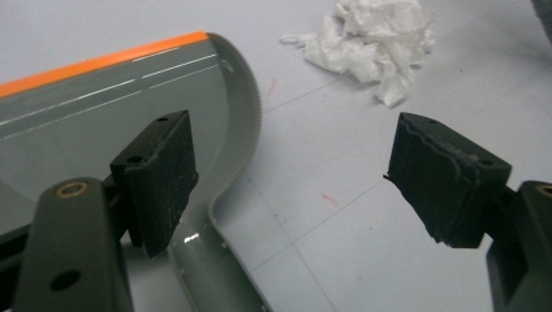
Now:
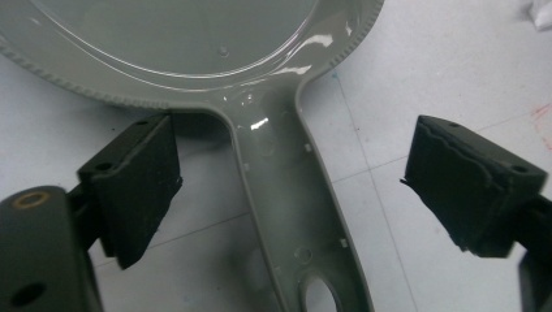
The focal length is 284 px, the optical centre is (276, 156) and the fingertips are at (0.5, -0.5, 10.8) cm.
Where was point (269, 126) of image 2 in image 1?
[201, 235]
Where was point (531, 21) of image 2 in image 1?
[383, 103]
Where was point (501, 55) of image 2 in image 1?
[370, 131]
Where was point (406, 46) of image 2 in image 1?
[298, 144]
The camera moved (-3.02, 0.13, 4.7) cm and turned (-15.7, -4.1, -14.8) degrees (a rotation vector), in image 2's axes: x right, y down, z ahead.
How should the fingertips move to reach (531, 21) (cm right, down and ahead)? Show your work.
Match in image 1: (383, 103)
Lens distortion: small
Without the rotation = (383, 103) rotated by (15.7, 4.1, 14.8) degrees = (439, 50)
Shift in x = 439 - 531 = -92 px
Pixels from centre = 439 - 276 = 163 px
Depth = (focal length × move right - pixels from centre × move ahead) / shift = (284 × (-3.02) - 163 × 4.7) / (-92) = (-857.68 - 766.1) / (-92) = -1623.78 / (-92) = 17.6 cm
Right of the camera ≈ 16.0 cm
Down from the camera ≈ -8.4 cm
Offset = (right, down, depth) - fingertips = (16.0, -8.4, 17.6) - (0.5, -0.5, 10.8) = (15.5, -7.9, 6.8) cm
Between the fingers? no
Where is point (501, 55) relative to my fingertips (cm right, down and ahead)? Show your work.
Match in image 1: (370, 131)
Lens distortion: small
Without the rotation = (370, 131) rotated by (15.7, 4.1, 14.8) degrees = (413, 78)
Shift in x = 413 - 501 = -88 px
Pixels from centre = 413 - 276 = 137 px
Depth = (focal length × move right - pixels from centre × move ahead) / shift = (284 × (-3.02) - 137 × 4.7) / (-88) = (-857.68 - 643.9) / (-88) = -1501.58 / (-88) = 17.1 cm
Right of the camera ≈ 13.8 cm
Down from the camera ≈ -6.1 cm
Offset = (right, down, depth) - fingertips = (13.8, -6.1, 17.1) - (0.5, -0.5, 10.8) = (13.3, -5.6, 6.3) cm
Between the fingers? no
